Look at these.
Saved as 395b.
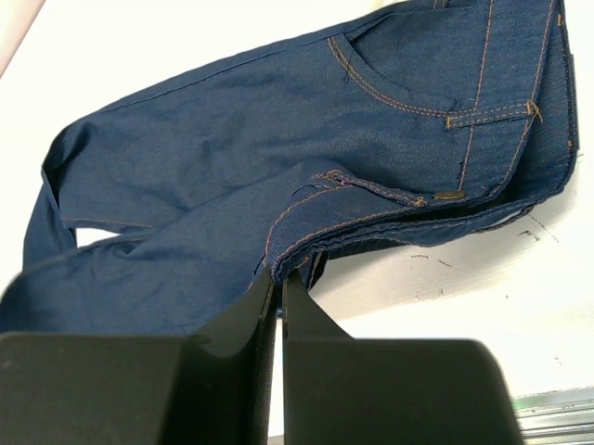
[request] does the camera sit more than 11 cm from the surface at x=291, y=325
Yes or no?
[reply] No
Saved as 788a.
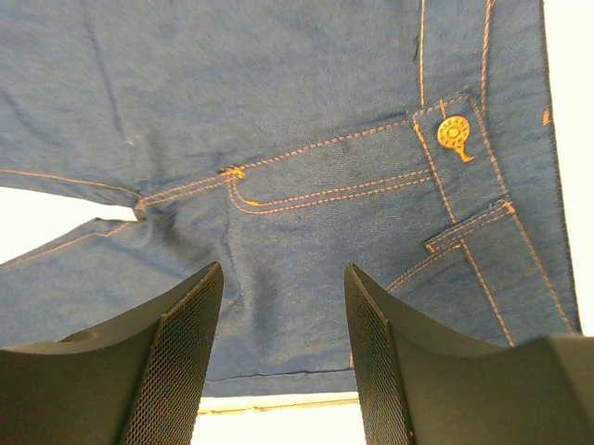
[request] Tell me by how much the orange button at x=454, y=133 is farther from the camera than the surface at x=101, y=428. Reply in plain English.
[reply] Seen from the camera, the orange button at x=454, y=133 lies further off than the surface at x=101, y=428 by about 17.5 cm.
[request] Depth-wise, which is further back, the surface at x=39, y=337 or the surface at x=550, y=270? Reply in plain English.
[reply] Of the surface at x=39, y=337 and the surface at x=550, y=270, the one farther from the camera is the surface at x=39, y=337.
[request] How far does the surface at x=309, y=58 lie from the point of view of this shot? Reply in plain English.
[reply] Relative to the camera, the surface at x=309, y=58 sits at a depth of 25.7 cm.
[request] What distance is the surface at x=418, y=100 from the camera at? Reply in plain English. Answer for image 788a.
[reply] The range from the camera to the surface at x=418, y=100 is 24.3 cm.
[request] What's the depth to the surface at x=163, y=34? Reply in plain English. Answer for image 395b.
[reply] By my estimate, the surface at x=163, y=34 is 43.1 cm from the camera.
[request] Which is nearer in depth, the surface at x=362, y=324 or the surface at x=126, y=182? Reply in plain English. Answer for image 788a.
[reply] Checking the surface at x=362, y=324 against the surface at x=126, y=182, the one with less depth is the surface at x=362, y=324.
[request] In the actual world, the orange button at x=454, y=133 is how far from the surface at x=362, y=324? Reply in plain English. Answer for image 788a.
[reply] The Euclidean distance from the orange button at x=454, y=133 to the surface at x=362, y=324 measures 18.1 cm.
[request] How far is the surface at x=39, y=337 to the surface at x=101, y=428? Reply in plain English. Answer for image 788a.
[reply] The 3D distance between the surface at x=39, y=337 and the surface at x=101, y=428 comes to 50.9 cm.
